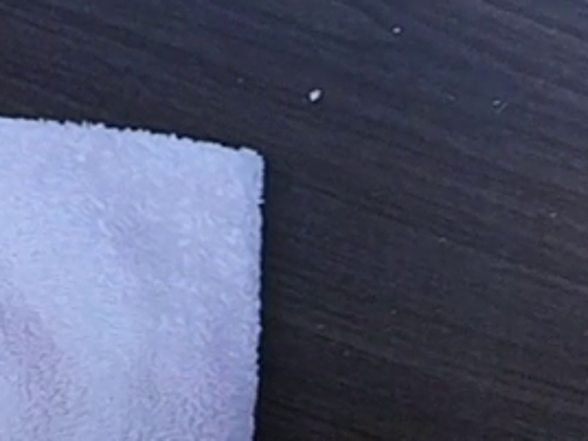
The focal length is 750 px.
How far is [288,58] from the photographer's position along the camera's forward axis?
0.879 ft

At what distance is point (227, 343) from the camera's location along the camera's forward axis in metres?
0.185

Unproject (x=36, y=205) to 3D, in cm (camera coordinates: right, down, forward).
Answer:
(-7.0, -0.3, 19.5)

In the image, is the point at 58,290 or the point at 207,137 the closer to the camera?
the point at 58,290

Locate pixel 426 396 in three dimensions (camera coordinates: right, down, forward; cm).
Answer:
(3.7, 5.1, 20.7)

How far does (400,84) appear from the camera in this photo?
27.1cm

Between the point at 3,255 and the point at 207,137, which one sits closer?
the point at 3,255

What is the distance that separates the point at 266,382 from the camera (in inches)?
7.91

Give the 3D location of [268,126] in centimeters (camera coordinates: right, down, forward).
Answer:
(-0.9, -3.2, 24.9)

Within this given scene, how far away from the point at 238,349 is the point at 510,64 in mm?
175

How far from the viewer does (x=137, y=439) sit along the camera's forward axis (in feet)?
0.549

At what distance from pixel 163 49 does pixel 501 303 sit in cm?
14.5

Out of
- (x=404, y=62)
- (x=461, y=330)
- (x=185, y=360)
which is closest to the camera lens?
(x=185, y=360)

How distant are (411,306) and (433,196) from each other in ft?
0.141

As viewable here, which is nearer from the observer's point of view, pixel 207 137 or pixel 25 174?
pixel 25 174

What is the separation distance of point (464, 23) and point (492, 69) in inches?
1.03

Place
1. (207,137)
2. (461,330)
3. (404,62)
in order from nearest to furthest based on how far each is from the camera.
(461,330), (207,137), (404,62)

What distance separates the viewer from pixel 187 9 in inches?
10.68

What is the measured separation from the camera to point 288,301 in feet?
0.708

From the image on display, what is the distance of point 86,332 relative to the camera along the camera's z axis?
17.9 cm

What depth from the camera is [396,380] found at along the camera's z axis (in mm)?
208

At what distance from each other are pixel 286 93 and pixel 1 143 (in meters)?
0.102

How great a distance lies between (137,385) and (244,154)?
0.078m
